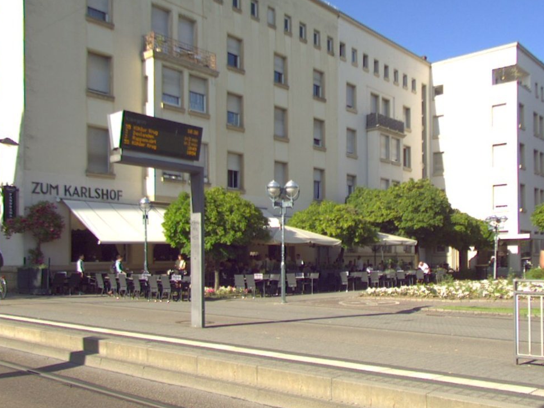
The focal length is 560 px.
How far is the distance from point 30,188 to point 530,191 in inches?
1583

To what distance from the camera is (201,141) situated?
33.0ft

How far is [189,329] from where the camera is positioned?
9774mm

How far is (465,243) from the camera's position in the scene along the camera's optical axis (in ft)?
130

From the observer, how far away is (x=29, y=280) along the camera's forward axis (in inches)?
848

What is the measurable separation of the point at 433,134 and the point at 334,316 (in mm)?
40294

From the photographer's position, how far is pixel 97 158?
26.0 meters

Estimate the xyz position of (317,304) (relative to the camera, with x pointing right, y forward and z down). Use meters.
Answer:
(1.44, 17.54, 3.10)

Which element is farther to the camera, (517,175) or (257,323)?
(517,175)

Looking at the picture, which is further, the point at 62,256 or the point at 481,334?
the point at 62,256

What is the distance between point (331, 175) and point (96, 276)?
770 inches

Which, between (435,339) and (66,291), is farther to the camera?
(66,291)

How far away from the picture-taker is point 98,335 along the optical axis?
8.71 m

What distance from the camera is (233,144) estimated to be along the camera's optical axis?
106ft

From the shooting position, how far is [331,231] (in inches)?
1077

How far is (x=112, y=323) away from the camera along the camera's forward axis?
1090 centimetres

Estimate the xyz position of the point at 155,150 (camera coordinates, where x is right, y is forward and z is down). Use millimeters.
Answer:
(-1914, 9378, -845)

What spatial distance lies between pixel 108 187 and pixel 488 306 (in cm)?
1741

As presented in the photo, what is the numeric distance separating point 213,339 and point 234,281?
17.1m

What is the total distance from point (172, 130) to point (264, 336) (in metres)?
3.67

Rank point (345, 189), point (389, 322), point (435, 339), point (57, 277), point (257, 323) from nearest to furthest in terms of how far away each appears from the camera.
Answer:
point (435, 339) → point (257, 323) → point (389, 322) → point (57, 277) → point (345, 189)

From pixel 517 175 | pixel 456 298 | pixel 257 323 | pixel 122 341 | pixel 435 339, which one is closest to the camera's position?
pixel 122 341

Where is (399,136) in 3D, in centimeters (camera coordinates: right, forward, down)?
(1009, 4467, -511)
